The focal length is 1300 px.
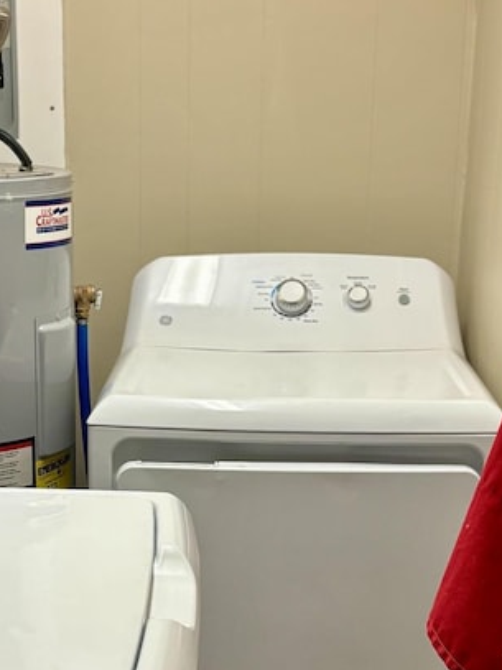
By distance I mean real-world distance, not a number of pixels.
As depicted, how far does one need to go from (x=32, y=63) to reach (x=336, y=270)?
0.74m

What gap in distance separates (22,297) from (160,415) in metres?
0.30

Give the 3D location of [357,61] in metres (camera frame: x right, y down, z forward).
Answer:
(0.21, -0.54, 2.67)

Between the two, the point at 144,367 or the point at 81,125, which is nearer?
the point at 144,367

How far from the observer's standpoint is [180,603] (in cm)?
127

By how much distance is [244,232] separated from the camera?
8.93 feet

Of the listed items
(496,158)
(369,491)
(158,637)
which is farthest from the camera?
(496,158)

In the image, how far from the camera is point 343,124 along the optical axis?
2.69 meters

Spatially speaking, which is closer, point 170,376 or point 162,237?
point 170,376

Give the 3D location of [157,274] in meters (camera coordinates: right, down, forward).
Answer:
(-0.18, -0.12, 2.51)

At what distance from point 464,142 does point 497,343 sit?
0.53m

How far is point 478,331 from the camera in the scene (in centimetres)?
250

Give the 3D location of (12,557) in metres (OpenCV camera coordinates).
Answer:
(-0.25, 0.24, 1.36)

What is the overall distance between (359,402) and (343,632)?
366 mm

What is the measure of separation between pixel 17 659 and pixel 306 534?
36.5 inches

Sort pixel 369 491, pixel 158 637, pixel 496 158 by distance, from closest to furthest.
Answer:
pixel 158 637 < pixel 369 491 < pixel 496 158

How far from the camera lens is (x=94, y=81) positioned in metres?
2.66

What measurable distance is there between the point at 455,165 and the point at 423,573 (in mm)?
993

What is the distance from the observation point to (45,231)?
6.90 feet

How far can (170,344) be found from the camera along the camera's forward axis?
240 centimetres

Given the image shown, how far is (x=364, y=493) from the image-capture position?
1995 mm

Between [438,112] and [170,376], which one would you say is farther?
[438,112]

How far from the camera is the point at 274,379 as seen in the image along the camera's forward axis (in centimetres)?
220
